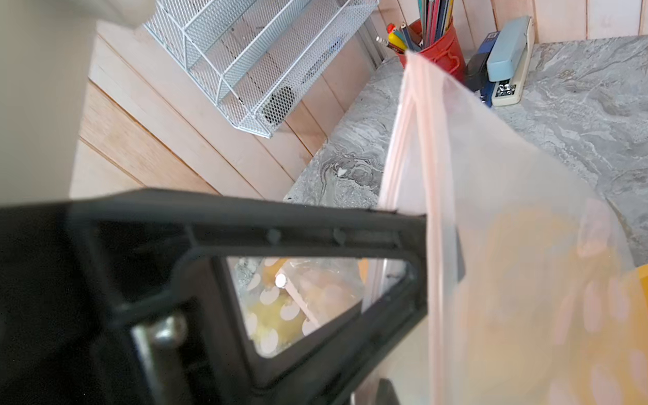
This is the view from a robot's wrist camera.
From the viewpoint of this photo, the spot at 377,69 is 0.787 meters away.
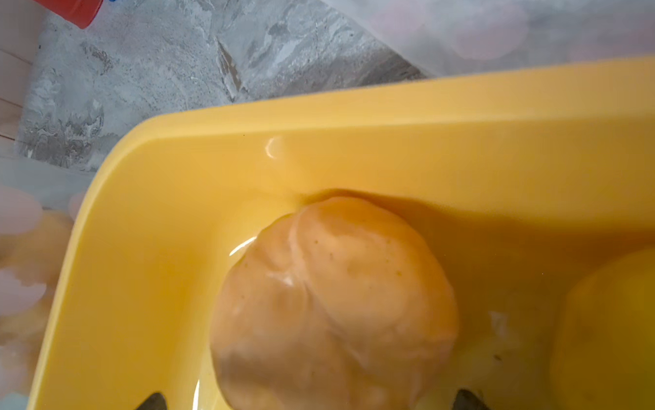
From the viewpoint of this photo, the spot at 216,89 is 0.219 meters away.
